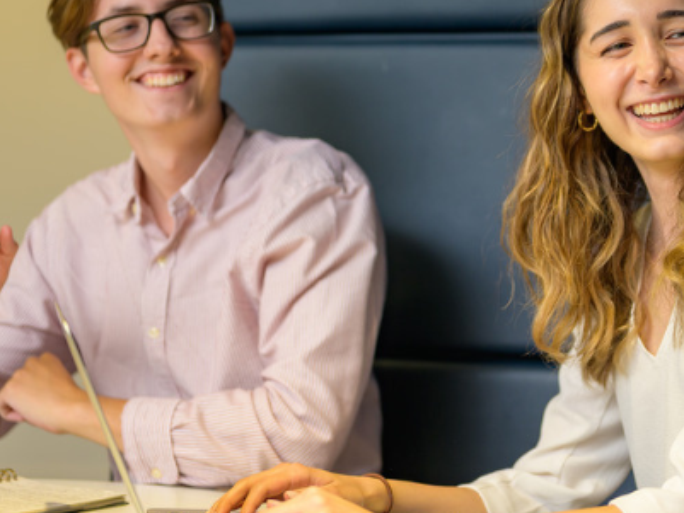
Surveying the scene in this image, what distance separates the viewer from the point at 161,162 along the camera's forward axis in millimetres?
1761

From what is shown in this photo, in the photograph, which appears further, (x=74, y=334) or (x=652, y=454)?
(x=74, y=334)

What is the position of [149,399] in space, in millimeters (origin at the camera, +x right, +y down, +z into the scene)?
(-256, 192, 1542)

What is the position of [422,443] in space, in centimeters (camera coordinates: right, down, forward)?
(13, 30, 179)

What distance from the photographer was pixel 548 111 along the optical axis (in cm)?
145

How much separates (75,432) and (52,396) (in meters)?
0.06

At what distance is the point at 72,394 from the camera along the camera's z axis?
5.25 feet

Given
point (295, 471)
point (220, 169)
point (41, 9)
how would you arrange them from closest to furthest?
point (295, 471) < point (220, 169) < point (41, 9)

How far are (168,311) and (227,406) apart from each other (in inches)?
10.2

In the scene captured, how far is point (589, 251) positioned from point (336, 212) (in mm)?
387

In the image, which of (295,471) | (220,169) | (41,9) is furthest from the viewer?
(41,9)

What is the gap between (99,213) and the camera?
181 centimetres

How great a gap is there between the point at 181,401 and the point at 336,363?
0.21 metres

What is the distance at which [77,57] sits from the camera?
183 centimetres

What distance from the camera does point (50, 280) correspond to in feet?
6.00

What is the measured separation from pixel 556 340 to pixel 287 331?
376mm

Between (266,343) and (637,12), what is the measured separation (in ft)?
2.23

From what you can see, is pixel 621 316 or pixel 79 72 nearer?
pixel 621 316

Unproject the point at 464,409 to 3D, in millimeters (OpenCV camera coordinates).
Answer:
(193, 241, 1755)

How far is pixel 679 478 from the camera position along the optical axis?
3.50 ft

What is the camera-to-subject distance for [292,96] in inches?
73.7

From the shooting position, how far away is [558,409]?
1436 mm

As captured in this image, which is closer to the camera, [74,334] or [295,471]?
[295,471]
